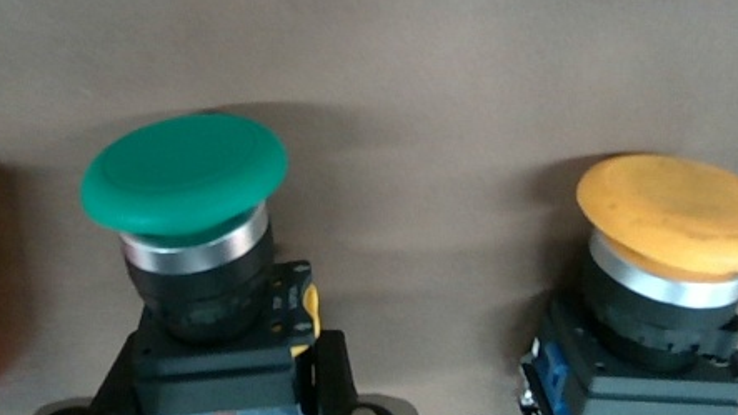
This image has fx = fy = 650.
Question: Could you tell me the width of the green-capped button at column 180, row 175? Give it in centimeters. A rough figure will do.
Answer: 4

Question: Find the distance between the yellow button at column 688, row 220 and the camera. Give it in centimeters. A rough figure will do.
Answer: 12

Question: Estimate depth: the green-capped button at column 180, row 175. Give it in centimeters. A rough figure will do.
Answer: 12

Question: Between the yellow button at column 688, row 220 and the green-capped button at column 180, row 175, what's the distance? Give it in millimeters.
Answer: 97

